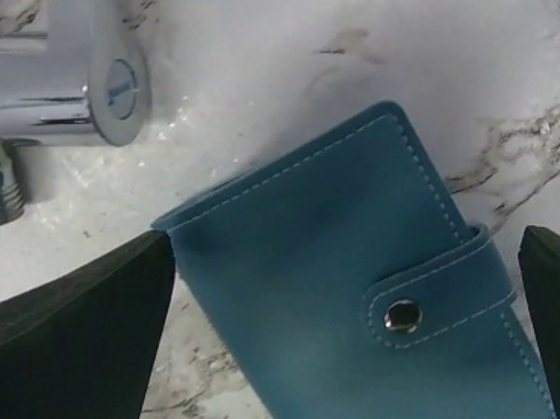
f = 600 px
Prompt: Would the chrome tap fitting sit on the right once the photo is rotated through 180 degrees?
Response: Yes

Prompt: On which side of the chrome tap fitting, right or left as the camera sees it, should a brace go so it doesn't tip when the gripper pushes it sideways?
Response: Left

